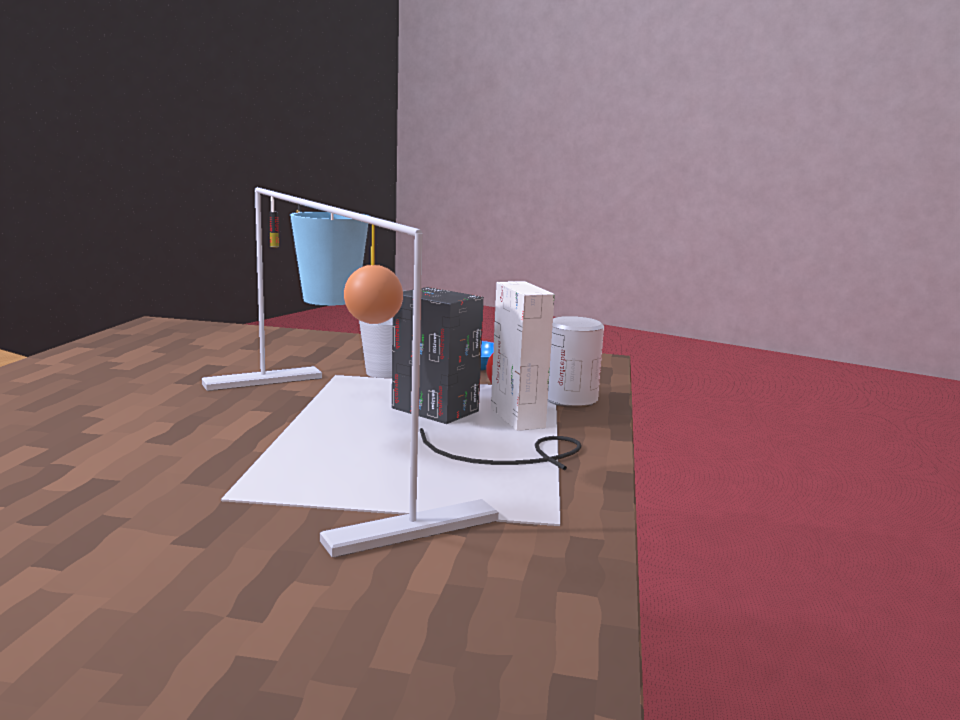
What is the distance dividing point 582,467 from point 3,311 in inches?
120.47

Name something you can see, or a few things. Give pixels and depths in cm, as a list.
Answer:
- ball (373, 294): 71.8 cm
- can (575, 361): 105.1 cm

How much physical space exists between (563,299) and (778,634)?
3.18 metres

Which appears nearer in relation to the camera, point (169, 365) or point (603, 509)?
point (603, 509)

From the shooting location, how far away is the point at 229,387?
109.4 centimetres

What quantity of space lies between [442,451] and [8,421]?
0.51 meters

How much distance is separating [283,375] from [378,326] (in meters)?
0.15

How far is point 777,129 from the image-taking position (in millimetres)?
3952

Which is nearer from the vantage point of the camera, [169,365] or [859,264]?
[169,365]

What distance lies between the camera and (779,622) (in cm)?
175.2

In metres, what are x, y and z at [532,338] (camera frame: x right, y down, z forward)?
(0.062, -0.025, 0.950)

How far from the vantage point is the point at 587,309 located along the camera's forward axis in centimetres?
467.6

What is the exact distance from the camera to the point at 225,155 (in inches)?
156.79

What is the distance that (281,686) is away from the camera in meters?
0.51

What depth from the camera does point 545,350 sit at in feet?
3.15

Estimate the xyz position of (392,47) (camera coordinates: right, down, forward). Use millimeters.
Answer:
(-535, -1912, 4930)

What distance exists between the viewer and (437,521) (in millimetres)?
714
